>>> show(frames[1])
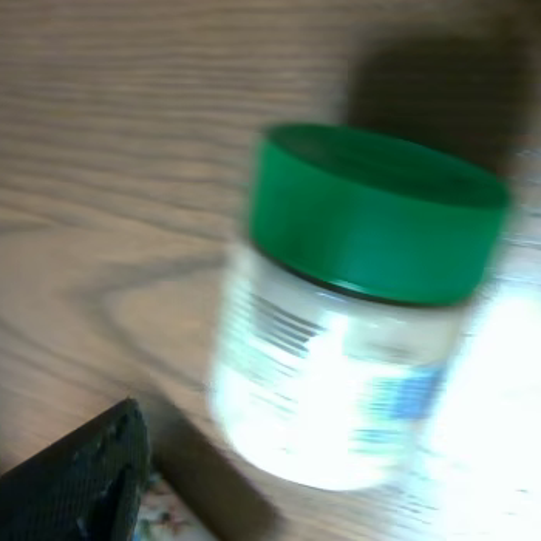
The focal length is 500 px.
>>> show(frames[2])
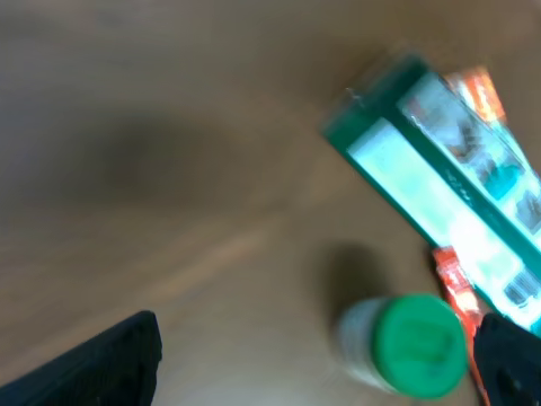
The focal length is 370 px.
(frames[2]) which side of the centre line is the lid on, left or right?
right
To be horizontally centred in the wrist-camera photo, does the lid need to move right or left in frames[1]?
left
